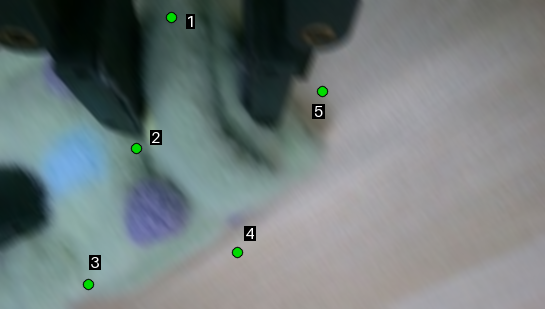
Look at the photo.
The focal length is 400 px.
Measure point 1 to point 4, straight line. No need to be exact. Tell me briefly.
Estimated: 9 cm.
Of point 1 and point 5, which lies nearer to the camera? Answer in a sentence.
It's point 1.
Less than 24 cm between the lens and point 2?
Yes
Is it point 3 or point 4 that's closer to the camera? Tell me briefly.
Going with point 3.
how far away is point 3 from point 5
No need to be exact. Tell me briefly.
About 10 cm apart.
